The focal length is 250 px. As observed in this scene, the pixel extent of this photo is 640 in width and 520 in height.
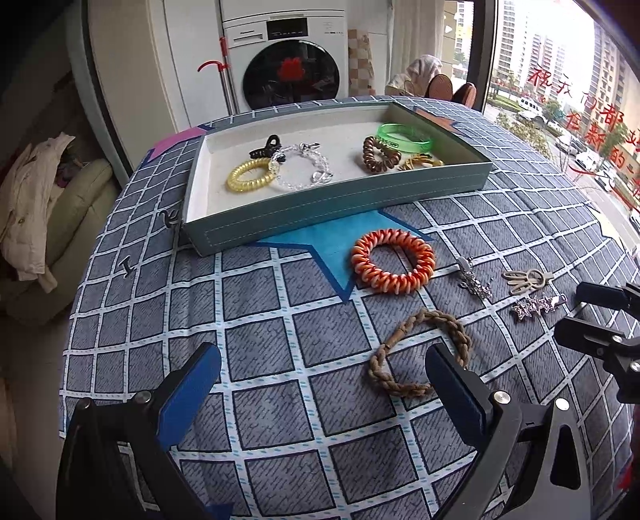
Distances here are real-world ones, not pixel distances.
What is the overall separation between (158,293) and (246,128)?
0.246 m

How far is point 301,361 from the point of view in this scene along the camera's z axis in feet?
0.417

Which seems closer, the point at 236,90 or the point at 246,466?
the point at 246,466

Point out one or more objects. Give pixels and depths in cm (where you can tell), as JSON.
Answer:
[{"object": "coil hair tie", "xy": [393, 261]}, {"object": "tablecloth", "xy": [260, 360], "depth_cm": 12.7}, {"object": "braided band", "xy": [420, 352]}]

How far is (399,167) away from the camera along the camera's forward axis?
233 millimetres

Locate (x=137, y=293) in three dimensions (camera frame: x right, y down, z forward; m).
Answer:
(-0.152, 0.016, 0.160)

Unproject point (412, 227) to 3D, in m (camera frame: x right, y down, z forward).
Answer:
(0.071, -0.036, 0.184)

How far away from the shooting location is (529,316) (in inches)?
5.12

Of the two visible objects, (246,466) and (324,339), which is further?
(324,339)

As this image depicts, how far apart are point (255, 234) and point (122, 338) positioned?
135 mm

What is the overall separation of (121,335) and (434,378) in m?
0.210

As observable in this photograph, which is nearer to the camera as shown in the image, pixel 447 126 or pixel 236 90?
pixel 447 126

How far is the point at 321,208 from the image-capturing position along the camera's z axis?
17.6 centimetres

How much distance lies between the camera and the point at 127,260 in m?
0.185

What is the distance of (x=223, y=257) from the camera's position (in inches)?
6.87

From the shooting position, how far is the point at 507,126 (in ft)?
10.051

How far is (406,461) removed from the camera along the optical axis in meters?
0.091

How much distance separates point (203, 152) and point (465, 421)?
1.105 ft
